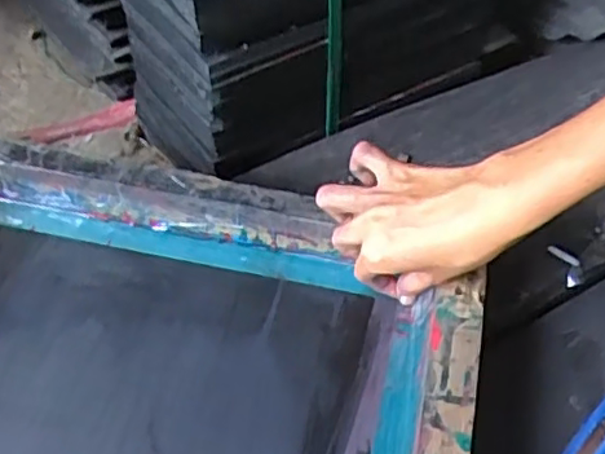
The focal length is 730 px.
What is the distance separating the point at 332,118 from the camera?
60.7 centimetres

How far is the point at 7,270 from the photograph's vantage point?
497 millimetres

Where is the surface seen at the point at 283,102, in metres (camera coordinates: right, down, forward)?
(-0.014, -0.096, 0.564)

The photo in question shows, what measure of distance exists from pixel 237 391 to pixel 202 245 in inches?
4.60

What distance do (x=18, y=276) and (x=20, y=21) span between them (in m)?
0.42

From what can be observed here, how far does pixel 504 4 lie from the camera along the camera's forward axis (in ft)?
2.22

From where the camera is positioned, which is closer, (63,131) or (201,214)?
(201,214)

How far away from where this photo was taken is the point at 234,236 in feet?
1.70

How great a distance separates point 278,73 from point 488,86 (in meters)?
0.21

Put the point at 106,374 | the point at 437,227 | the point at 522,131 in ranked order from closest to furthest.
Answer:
the point at 437,227, the point at 106,374, the point at 522,131

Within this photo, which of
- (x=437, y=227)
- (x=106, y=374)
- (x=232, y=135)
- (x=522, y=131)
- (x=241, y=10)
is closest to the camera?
(x=437, y=227)

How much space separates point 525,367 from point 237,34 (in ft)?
0.99

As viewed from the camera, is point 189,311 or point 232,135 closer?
point 189,311

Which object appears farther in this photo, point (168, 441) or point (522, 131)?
point (522, 131)

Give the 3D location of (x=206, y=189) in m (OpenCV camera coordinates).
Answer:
(-0.066, -0.026, 0.503)

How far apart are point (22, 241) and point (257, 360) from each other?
19.5cm

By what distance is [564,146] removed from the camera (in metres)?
0.38

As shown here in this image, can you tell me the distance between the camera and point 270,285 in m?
0.49

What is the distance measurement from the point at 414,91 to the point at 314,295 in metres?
0.24

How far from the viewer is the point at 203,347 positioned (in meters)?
0.47

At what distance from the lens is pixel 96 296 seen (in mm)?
486

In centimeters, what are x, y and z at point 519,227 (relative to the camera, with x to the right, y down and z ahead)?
(11.7, 0.0, 39.2)

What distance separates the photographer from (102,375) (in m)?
0.45
